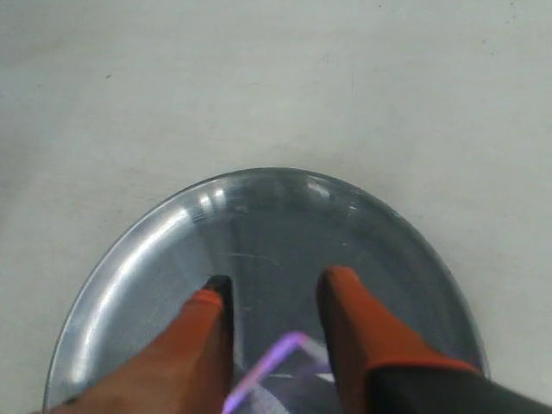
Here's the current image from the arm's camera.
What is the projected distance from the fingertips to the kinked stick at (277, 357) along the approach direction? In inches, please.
The kinked stick at (277, 357) is 4.2in ahead.
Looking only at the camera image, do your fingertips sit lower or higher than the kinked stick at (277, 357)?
The fingertips are higher in the camera image.
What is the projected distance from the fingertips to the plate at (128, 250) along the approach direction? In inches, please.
The plate at (128, 250) is 6.4in ahead.
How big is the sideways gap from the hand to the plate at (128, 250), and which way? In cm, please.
For the plate at (128, 250): 10.2cm left.
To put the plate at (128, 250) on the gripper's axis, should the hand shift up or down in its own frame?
Go down.
